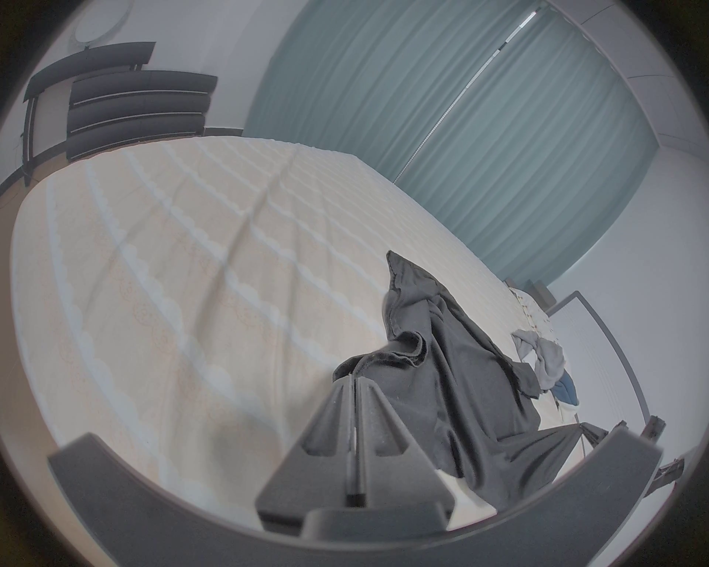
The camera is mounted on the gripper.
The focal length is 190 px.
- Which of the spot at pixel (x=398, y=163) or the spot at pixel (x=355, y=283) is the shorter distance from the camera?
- the spot at pixel (x=355, y=283)
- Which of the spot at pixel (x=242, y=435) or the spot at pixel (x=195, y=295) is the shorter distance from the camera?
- the spot at pixel (x=242, y=435)
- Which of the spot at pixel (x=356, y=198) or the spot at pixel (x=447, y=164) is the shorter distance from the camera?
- the spot at pixel (x=356, y=198)
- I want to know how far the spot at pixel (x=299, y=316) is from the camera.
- roughly 0.19 metres
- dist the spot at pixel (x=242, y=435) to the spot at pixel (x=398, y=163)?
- roughly 1.62 metres
